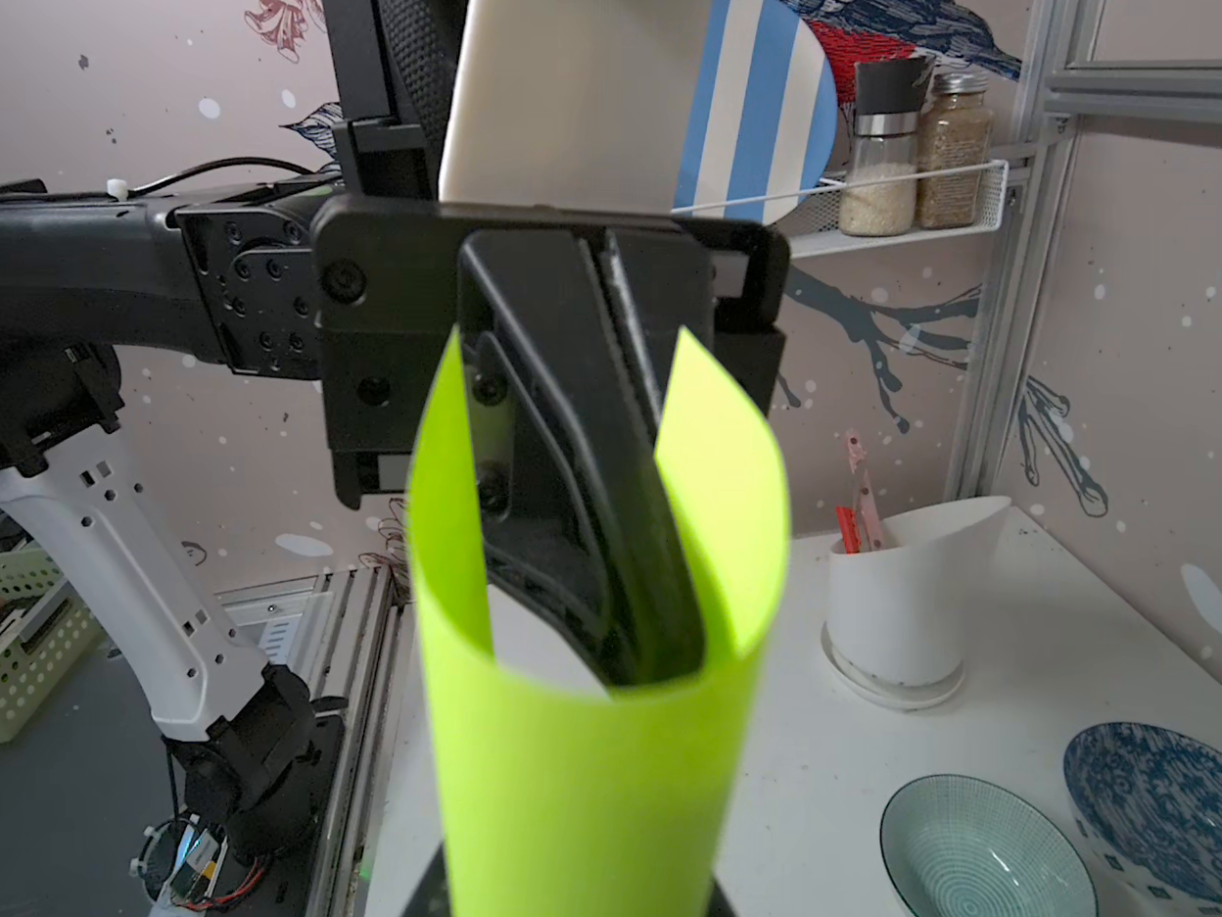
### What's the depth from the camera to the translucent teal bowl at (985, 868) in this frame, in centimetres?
42.5 cm

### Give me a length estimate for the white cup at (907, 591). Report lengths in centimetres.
16.2 cm

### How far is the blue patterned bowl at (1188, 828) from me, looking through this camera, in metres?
0.442 m

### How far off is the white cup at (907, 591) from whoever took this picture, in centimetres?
50.1 cm

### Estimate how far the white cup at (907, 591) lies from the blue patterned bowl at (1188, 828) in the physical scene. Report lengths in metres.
0.219 m

